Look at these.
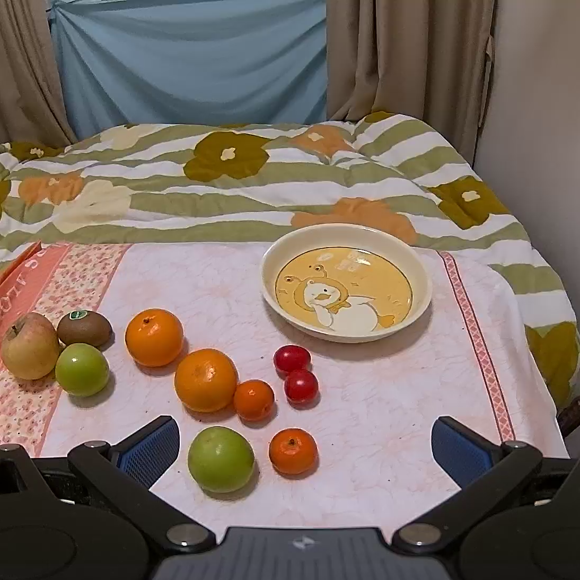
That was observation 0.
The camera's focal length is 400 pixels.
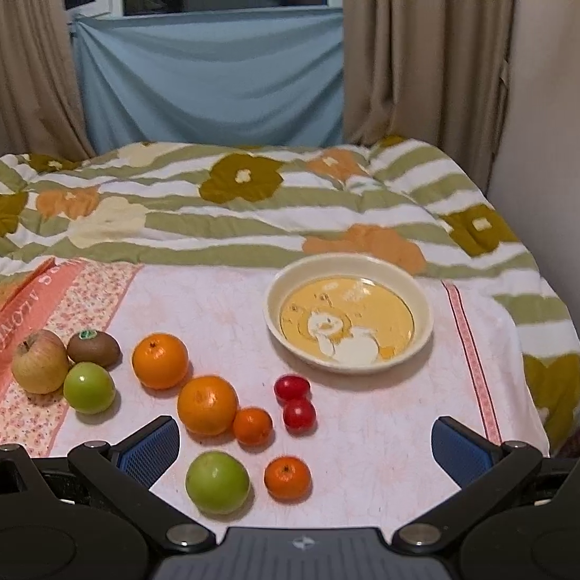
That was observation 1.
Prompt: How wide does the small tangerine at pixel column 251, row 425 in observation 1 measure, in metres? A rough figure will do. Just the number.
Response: 0.04

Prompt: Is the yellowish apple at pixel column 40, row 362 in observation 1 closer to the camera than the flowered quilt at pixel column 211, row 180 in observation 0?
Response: Yes

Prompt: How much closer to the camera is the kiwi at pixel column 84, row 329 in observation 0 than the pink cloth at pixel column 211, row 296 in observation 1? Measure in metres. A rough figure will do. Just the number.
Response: 0.13

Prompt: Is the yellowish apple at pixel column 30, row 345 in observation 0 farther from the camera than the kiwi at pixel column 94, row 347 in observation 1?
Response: No

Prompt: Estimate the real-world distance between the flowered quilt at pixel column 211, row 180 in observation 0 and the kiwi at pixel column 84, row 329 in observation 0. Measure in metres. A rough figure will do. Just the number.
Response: 0.74

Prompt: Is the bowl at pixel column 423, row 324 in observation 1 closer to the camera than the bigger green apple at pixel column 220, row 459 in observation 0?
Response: No

